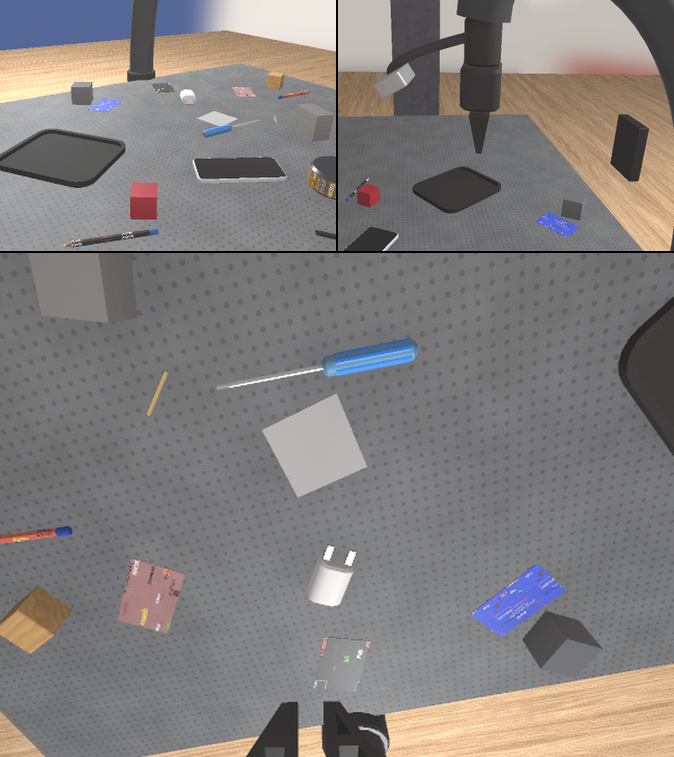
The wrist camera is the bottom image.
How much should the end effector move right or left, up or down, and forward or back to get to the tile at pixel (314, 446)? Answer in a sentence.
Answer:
To bring the fingertips to the tile at pixel (314, 446), the gripper must move 0.7 cm to the right, 0.5 cm up and 26.8 cm forward.
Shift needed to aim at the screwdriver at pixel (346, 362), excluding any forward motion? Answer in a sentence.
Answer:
The planar move that aligns the end effector with the screwdriver at pixel (346, 362) is 3.1 cm to the right and 7.1 cm up.
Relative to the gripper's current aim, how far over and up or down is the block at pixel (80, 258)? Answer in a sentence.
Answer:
For the TCP to aim directly at the block at pixel (80, 258), the required in-plane correction is 13.0 cm to the left and 13.2 cm up.
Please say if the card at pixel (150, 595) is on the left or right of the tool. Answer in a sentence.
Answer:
The lateral correction needed for the card at pixel (150, 595) is to the left.
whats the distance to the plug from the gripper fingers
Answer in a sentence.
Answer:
The distance separating the plug from the fingertips is 27.3 cm.
